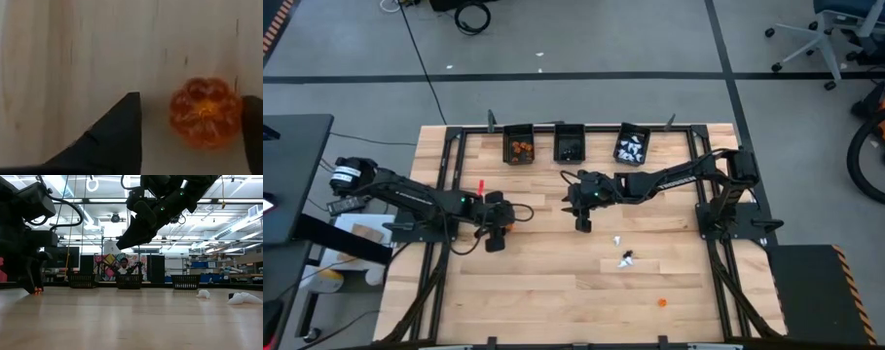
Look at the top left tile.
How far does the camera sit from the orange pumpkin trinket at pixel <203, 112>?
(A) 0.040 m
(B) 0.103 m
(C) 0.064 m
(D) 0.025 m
(B)
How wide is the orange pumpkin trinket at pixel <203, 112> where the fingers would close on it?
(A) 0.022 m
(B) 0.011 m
(A)
